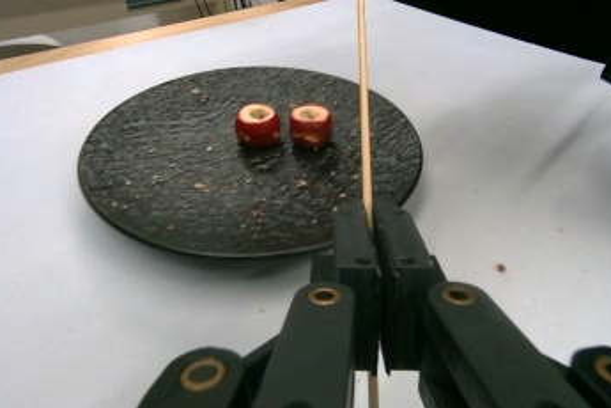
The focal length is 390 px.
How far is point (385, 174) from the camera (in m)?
0.235
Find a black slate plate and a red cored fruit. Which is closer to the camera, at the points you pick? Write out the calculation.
Black slate plate: pixel (206, 197), depth ≈ 21.9 cm
Red cored fruit: pixel (257, 119), depth ≈ 25.1 cm
Compare the depths: 21.9 < 25.1
Closer to the camera: black slate plate
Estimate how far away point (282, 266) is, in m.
0.200
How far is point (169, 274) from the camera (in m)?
0.193
